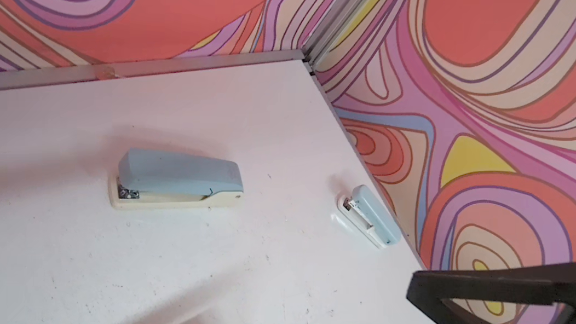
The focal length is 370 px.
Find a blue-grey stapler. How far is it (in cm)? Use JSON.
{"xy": [162, 180], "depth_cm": 38.2}
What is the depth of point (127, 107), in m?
0.46
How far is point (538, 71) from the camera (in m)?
0.49
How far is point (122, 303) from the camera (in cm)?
36.9
